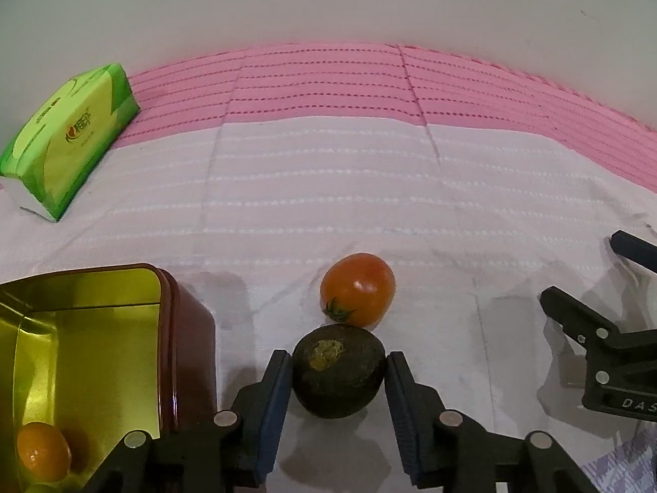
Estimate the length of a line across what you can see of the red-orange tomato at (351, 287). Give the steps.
Actual size ≈ 3.2 cm
Edge pixels: (321, 281), (393, 296)
Size in the image = √((393 - 321)² + (296 - 281)²) = 74 px
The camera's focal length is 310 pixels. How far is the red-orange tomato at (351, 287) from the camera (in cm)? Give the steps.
Distance = focal length × actual size / size in the image = 310 × 3.2 / 74 = 13.4 cm
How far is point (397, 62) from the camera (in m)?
0.247
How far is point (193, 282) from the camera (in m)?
0.154
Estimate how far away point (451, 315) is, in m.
0.151
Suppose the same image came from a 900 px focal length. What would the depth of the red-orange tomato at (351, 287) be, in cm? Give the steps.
Distance = focal length × actual size / size in the image = 900 × 3.2 / 74 = 38.9 cm
